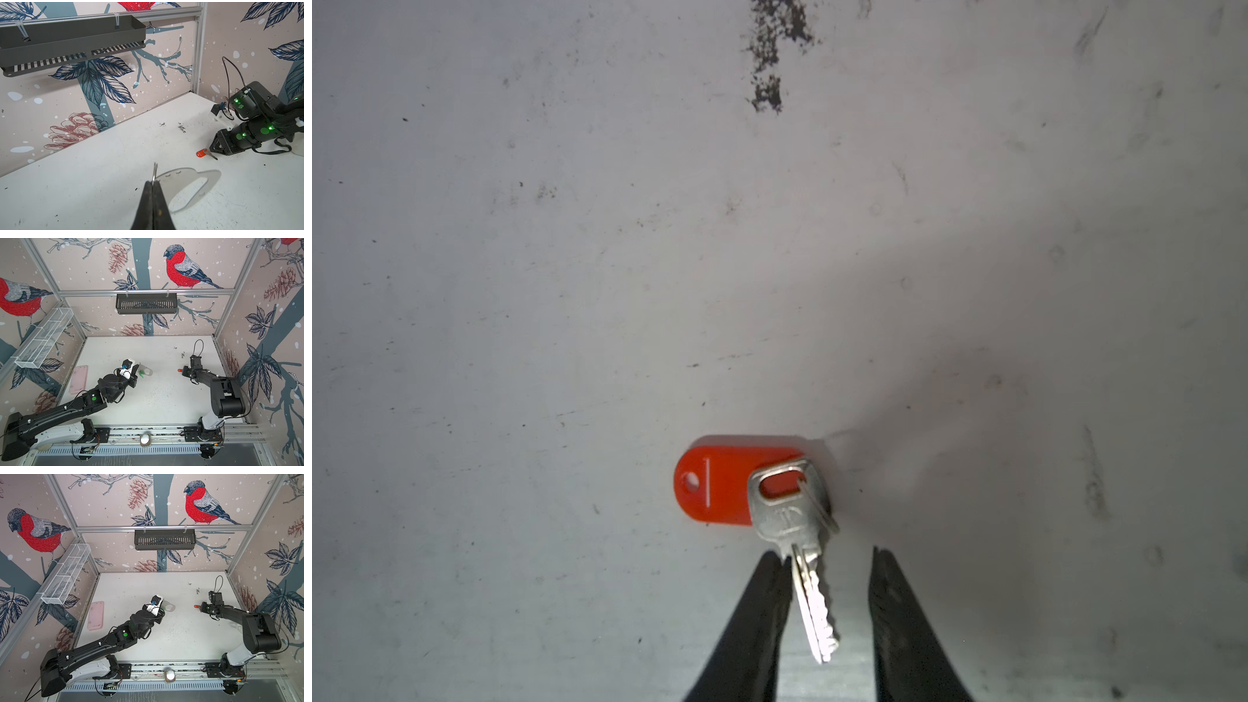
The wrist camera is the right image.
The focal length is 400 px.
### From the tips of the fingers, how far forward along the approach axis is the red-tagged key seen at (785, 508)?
2.1 cm

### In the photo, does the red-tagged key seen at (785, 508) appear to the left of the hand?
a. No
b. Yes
b

